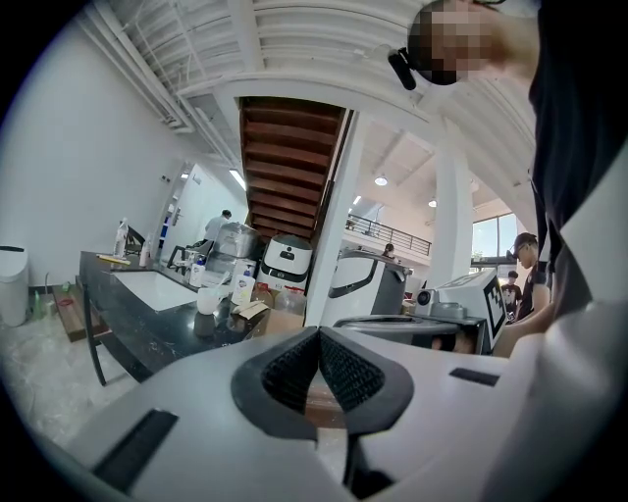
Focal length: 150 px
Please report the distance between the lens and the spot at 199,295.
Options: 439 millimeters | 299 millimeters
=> 439 millimeters
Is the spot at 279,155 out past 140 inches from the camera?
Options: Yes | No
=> No
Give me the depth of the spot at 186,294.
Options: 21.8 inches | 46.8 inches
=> 21.8 inches
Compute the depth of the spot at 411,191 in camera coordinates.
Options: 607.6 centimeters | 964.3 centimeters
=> 607.6 centimeters
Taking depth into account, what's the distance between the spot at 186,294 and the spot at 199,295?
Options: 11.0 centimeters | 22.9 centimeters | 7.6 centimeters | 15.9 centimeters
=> 22.9 centimeters
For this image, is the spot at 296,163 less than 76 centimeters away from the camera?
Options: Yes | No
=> No
